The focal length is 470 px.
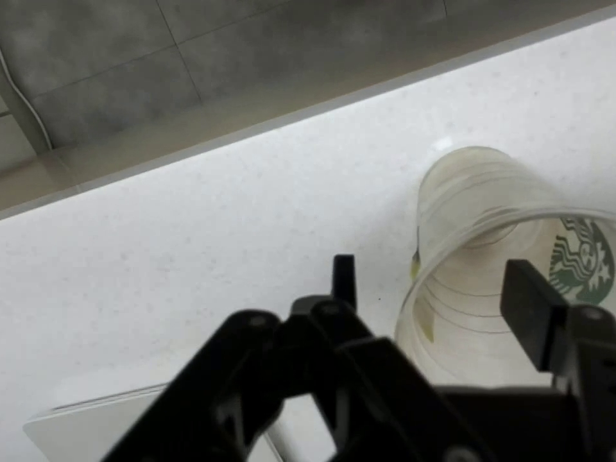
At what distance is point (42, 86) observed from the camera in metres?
1.216

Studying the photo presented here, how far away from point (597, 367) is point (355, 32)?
42.48 inches

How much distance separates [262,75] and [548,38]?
0.962 m

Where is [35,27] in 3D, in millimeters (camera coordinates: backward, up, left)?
(-1159, 474, 632)

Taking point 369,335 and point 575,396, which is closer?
point 575,396

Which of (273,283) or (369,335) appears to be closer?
(369,335)

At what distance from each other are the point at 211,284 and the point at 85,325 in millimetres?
105

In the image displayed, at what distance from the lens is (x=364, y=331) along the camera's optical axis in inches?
4.48

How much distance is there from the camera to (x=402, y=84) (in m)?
0.257

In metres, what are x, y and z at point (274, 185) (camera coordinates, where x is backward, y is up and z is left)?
(-0.287, 0.028, 0.020)

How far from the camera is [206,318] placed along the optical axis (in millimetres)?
338

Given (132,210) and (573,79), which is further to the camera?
(132,210)

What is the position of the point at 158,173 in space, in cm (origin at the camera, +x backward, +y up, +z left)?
(-29.6, 3.5, 9.1)

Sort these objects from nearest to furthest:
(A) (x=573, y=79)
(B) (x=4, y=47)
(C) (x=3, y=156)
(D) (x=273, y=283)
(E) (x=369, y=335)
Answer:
(E) (x=369, y=335) → (A) (x=573, y=79) → (D) (x=273, y=283) → (C) (x=3, y=156) → (B) (x=4, y=47)

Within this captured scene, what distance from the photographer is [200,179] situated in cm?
29.3

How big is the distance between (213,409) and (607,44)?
0.827ft

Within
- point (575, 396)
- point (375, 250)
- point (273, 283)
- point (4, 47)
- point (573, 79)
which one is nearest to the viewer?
point (575, 396)

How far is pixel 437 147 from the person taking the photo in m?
0.263

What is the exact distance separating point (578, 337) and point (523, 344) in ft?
0.139

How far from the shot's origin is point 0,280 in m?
0.347

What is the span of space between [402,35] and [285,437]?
93.1 centimetres

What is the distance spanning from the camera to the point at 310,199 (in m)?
0.288

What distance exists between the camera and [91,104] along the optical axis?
1219mm
